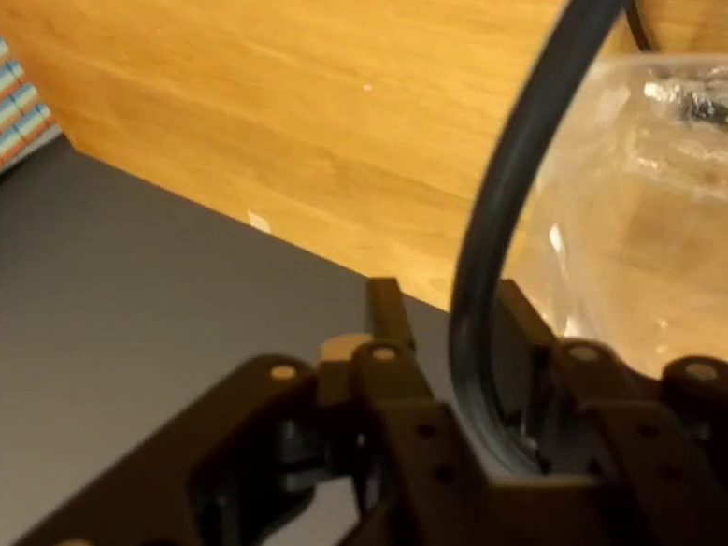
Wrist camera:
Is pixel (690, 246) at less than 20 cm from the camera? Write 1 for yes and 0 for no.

0

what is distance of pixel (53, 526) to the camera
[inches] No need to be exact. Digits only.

3

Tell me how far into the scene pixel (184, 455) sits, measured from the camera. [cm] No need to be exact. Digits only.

10

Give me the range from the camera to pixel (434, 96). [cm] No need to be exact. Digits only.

36

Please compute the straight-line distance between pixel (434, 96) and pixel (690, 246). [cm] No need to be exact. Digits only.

14

